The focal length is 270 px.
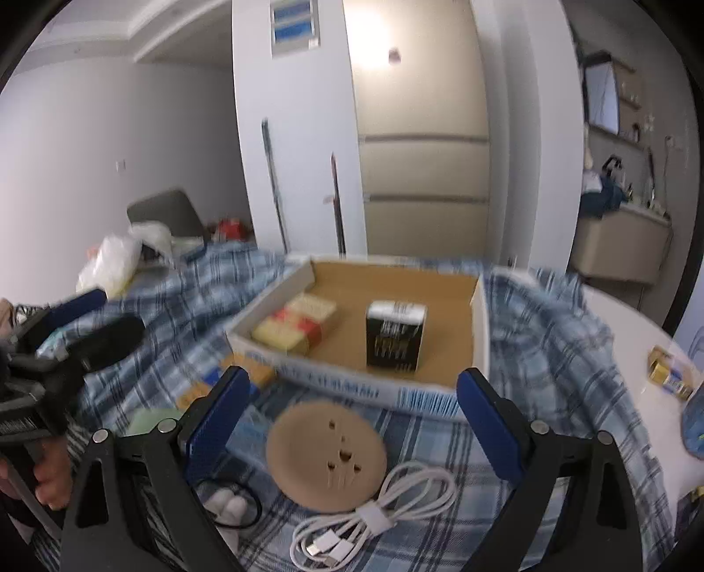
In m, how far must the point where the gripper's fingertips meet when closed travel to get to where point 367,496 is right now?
0.091

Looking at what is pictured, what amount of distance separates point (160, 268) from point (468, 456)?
55.8cm

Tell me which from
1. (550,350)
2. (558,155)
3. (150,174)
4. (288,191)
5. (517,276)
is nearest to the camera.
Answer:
(550,350)

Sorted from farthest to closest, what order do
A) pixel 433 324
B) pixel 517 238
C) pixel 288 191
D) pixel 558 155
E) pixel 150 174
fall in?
1. pixel 150 174
2. pixel 288 191
3. pixel 517 238
4. pixel 558 155
5. pixel 433 324

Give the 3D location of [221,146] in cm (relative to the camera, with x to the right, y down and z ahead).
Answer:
(-165.0, -187.2, 279.0)

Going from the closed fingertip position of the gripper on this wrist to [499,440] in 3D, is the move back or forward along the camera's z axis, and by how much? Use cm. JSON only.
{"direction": "back", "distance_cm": 6.2}

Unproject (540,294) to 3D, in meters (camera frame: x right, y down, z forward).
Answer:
(0.225, 0.001, 0.263)

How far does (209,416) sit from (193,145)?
3402mm

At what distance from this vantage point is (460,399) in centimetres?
10.3

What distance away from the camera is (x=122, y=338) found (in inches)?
3.71

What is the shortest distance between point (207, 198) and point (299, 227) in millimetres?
1860

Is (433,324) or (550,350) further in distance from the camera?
(433,324)

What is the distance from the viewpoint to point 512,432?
0.063 m

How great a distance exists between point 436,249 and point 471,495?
3.482 feet

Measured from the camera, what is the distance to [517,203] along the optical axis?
3.875 ft

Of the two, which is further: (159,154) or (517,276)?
(159,154)

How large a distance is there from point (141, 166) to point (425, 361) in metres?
2.919

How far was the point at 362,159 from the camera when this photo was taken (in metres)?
0.989

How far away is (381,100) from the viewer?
33.09 inches

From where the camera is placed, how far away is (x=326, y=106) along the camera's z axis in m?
1.317

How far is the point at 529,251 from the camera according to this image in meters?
1.079

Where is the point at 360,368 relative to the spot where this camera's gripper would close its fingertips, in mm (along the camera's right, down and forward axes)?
(8, 36, 126)

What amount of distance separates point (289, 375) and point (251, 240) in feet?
10.204

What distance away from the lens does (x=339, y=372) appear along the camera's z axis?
0.675 ft

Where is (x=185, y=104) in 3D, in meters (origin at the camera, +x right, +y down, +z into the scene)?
(-1.885, -2.159, 2.068)

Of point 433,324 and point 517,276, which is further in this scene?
point 517,276

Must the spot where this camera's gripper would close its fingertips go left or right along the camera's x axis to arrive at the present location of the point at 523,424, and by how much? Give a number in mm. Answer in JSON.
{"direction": "right", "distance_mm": 53}
